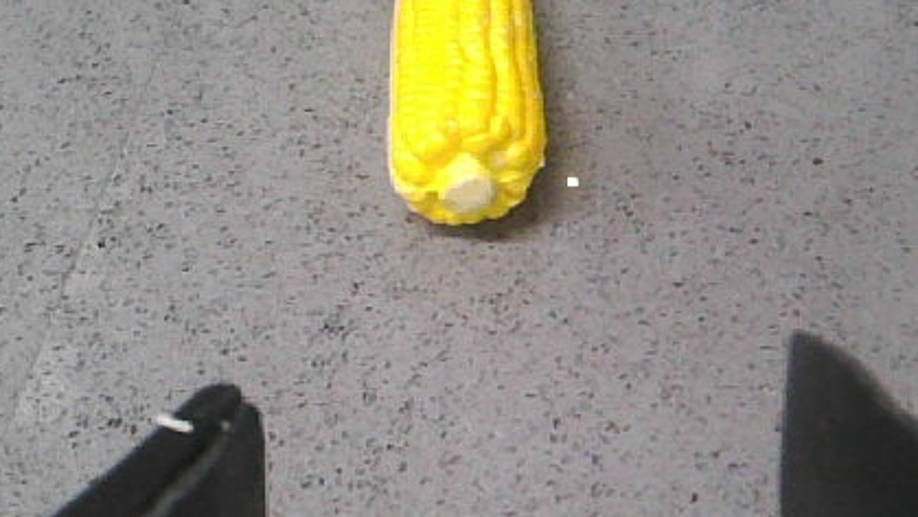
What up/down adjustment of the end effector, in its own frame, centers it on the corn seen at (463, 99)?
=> 0.024 m down
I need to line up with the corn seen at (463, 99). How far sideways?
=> 0.018 m to the left
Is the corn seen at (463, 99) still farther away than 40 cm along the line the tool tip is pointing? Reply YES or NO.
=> NO
